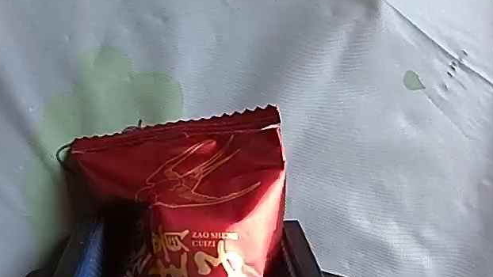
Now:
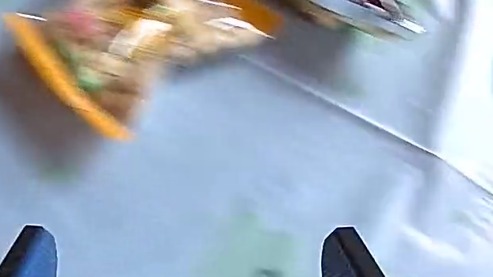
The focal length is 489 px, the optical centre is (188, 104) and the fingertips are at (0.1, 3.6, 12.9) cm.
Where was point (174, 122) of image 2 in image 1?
out of view
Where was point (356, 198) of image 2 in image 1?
[267, 44]
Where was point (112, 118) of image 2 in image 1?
out of view
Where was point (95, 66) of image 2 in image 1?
out of view
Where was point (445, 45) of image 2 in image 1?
out of view
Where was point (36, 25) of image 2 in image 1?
out of view
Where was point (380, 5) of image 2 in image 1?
out of view
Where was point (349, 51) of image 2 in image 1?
out of view
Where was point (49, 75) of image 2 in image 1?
out of view
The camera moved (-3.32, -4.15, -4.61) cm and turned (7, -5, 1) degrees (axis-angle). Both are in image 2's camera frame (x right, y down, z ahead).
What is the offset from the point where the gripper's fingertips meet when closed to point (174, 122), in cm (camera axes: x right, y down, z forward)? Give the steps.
In image 1: out of view, so can't triangulate
Depth by eye ≈ 21.0 cm
Right of the camera = (x − centre x) × depth ÷ focal length = (174 − 188) × 21.0 ÷ 489 = -0.6 cm
Down from the camera = (y − centre y) × depth ÷ focal length = (122 − 104) × 21.0 ÷ 489 = 0.8 cm
Offset = (right, down, depth) − fingertips = (-0.6, 0.8, 21.0) − (0.1, 3.6, 12.9) = (-0.7, -2.8, 8.1) cm
Between the fingers? no
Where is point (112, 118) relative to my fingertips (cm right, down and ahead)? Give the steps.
In image 1: out of view, so can't triangulate
Depth by eye ≈ 19.0 cm
Right of the camera = (x − centre x) × depth ÷ focal length = (112 − 188) × 19.0 ÷ 489 = -3.0 cm
Down from the camera = (y − centre y) × depth ÷ focal length = (118 − 104) × 19.0 ÷ 489 = 0.5 cm
Offset = (right, down, depth) − fingertips = (-3.0, 0.5, 19.0) − (0.1, 3.6, 12.9) = (-3.1, -3.1, 6.1) cm
Between the fingers? no
